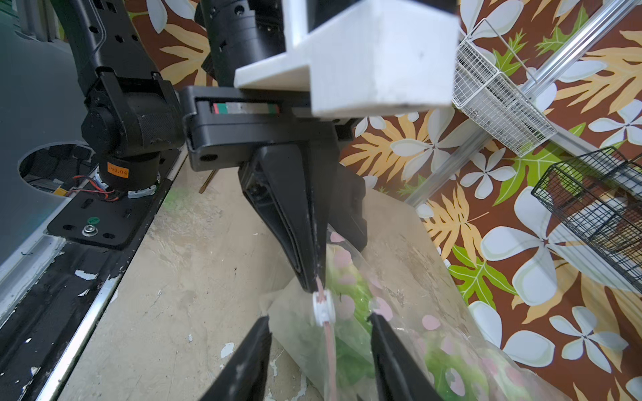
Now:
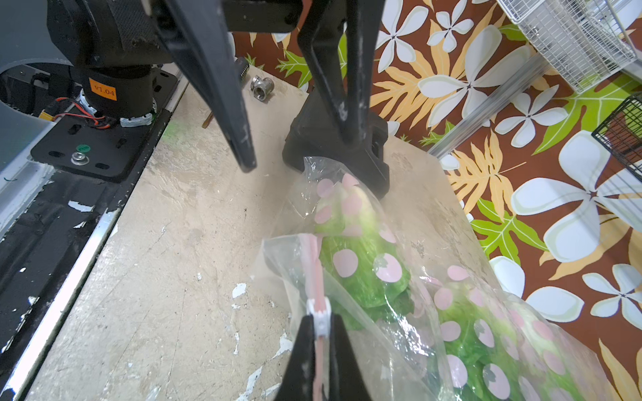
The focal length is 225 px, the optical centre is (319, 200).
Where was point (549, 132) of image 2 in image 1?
[503, 186]
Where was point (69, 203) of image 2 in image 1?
[76, 272]
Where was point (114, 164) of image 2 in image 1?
[119, 233]
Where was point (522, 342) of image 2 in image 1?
[495, 389]
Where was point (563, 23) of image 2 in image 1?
[496, 107]
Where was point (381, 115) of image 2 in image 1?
[359, 172]
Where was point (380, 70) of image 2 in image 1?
[357, 135]
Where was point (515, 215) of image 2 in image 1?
[485, 260]
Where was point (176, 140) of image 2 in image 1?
[175, 206]
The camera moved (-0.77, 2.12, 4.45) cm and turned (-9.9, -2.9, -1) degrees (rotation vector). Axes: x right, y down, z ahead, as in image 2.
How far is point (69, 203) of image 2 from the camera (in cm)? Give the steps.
Match in image 1: (76, 272)
Lens distortion: small
Corrected for the turn = (76, 272) rotated by (9.9, 2.9, 1) degrees = (107, 225)
Disparity in x = 107 - 69 = 38 px
Pixels from centre = 107 - 319 = -212 px
Depth = (focal length * move right - pixels from centre * move ahead) / disparity = (225 * (-0.77) - (-212) * 4.45) / 38 = (-173.25 - (-943.4)) / 38 = 770.15 / 38 = 20.3 cm
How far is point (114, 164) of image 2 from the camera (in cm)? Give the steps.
Match in image 1: (119, 233)
Lens distortion: small
Corrected for the turn = (119, 233) rotated by (9.9, 2.9, 1) degrees = (140, 190)
Disparity in x = 140 - 114 = 26 px
Pixels from centre = 140 - 319 = -179 px
Depth = (focal length * move right - pixels from centre * move ahead) / disparity = (225 * (-0.77) - (-179) * 4.45) / 26 = (-173.25 - (-796.55)) / 26 = 623.3 / 26 = 24.0 cm
